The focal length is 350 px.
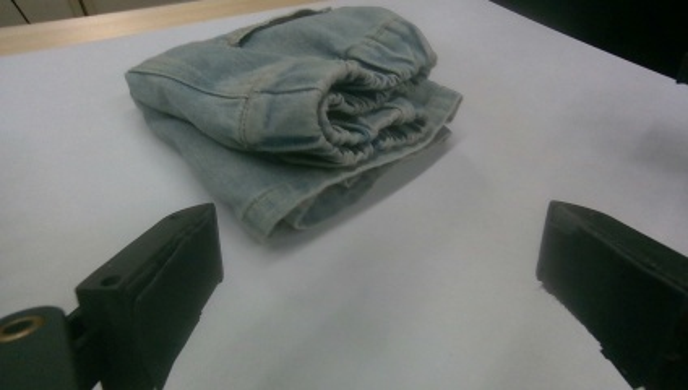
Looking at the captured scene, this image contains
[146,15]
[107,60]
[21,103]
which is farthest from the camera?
[146,15]

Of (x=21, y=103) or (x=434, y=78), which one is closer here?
(x=21, y=103)

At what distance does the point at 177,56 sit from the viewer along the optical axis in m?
0.219

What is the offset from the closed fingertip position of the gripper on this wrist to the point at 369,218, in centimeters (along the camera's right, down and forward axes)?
(0.5, 0.7, 9.9)

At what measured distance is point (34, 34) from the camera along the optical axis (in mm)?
331

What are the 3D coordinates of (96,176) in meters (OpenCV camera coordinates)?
(-0.146, -0.011, 0.205)

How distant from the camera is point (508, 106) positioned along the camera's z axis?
32.5cm

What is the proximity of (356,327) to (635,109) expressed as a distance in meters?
0.374

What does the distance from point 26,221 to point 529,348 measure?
0.262 meters

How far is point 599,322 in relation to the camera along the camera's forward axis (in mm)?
75

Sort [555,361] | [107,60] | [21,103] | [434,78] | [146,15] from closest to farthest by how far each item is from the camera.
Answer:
[555,361] → [21,103] → [107,60] → [434,78] → [146,15]

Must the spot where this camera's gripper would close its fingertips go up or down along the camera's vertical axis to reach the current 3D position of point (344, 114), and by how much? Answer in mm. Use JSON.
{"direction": "up", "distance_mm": 53}

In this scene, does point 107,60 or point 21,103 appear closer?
point 21,103

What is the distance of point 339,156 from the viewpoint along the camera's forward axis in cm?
18.3

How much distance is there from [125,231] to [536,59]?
436mm

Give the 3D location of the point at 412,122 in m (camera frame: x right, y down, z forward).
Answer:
(0.044, -0.047, 0.227)

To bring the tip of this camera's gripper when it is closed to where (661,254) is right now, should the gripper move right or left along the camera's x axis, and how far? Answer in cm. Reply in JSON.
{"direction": "right", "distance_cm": 5.1}

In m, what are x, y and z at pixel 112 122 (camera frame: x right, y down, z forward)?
(-0.157, -0.049, 0.238)

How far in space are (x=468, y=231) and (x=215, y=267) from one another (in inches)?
6.65

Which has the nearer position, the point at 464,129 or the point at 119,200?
the point at 119,200

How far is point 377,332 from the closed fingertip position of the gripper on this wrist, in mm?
78

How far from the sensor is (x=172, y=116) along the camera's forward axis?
0.221 meters

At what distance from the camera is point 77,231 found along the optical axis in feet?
0.591

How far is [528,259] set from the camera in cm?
20.9

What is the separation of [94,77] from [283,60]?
0.167m

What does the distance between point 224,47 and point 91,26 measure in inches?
9.29

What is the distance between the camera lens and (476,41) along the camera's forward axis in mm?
413
